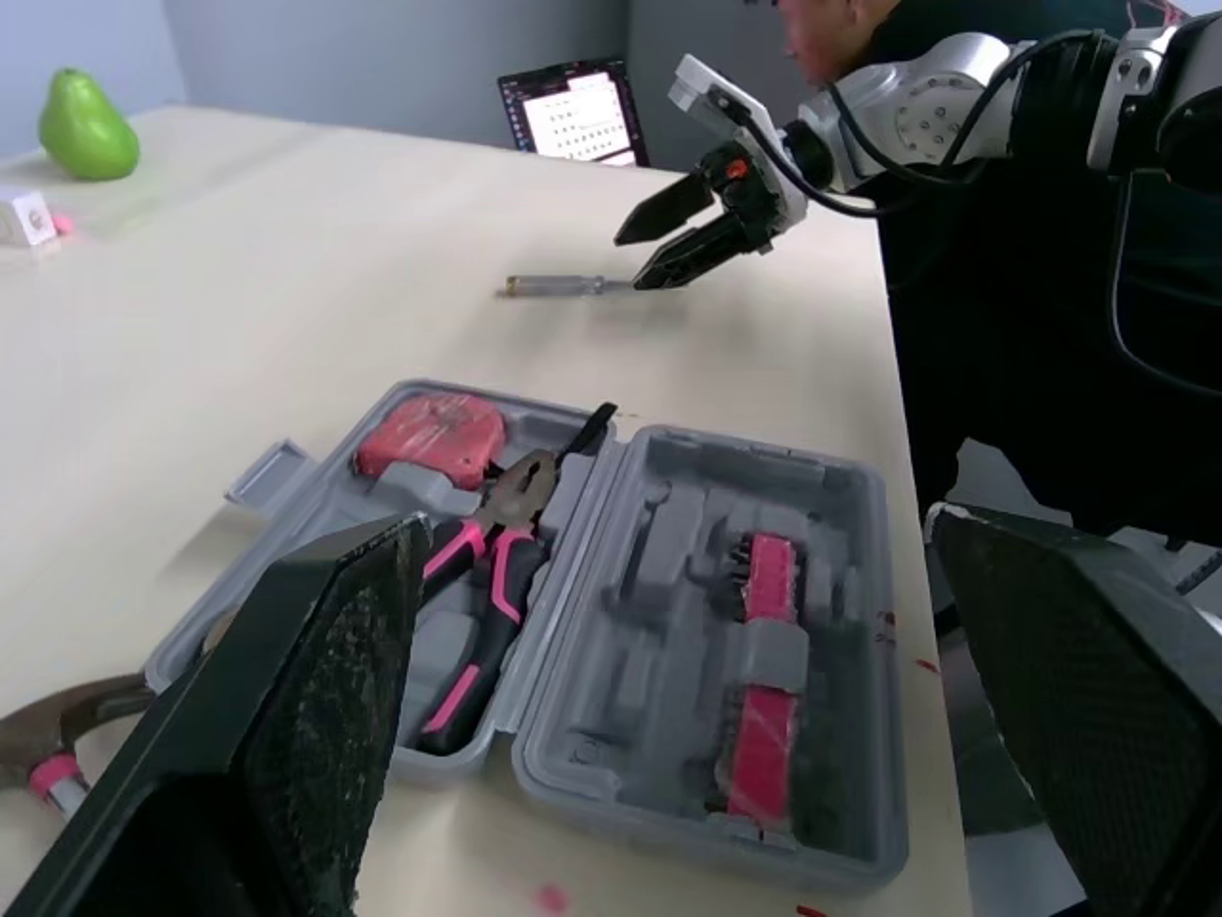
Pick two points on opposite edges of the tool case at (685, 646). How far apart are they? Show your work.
Actual span ≈ 16.7 cm
Opposite edges: (434, 598), (897, 688)
Span in the image = √((897 - 434)² + (688 - 598)²) = 472 px
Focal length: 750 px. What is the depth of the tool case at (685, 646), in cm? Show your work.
Distance = focal length × actual span / span in the image = 750 × 16.7 / 472 = 26.5 cm
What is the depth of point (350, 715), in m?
0.073
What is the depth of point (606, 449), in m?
0.342
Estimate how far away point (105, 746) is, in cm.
23.9
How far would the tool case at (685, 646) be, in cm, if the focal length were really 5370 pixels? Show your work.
Distance = focal length × actual span / span in the image = 5370 × 16.7 / 472 = 190.0 cm
